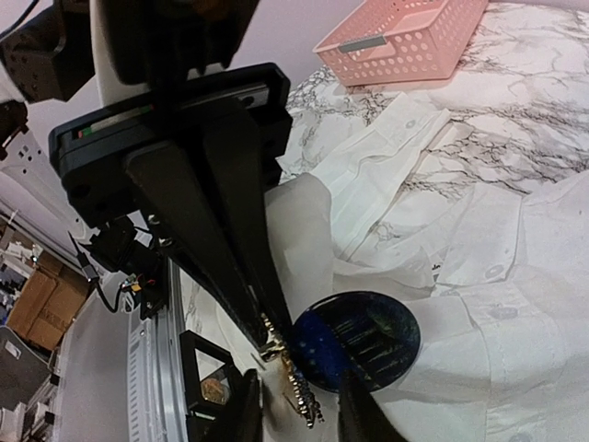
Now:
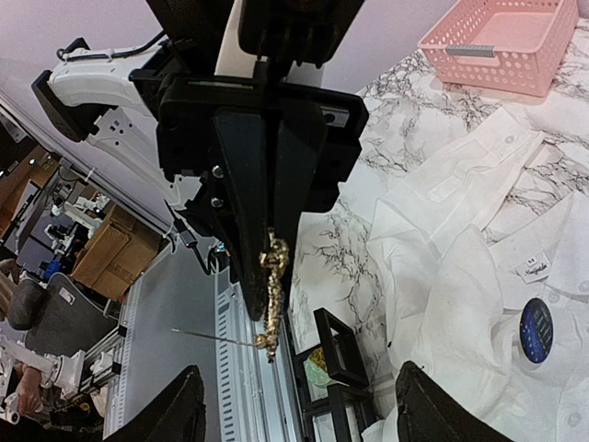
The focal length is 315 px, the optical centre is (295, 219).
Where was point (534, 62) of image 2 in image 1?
[429, 39]
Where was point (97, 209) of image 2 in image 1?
[33, 257]
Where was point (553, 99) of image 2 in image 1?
[460, 78]
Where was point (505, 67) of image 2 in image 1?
[402, 54]
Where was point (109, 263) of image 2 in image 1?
[40, 310]
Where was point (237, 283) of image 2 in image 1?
[147, 319]
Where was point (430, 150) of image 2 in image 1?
[327, 154]
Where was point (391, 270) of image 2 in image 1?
hidden
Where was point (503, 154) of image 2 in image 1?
[402, 139]
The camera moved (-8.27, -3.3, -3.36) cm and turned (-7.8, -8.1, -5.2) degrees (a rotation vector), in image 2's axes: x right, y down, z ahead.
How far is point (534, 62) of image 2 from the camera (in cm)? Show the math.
In image 1: (429, 39)
Lens distortion: too large to triangulate
Depth ≈ 27.5 cm
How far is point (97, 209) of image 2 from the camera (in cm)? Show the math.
In image 1: (33, 257)
Lens distortion: too large to triangulate
Depth ≈ 115.0 cm
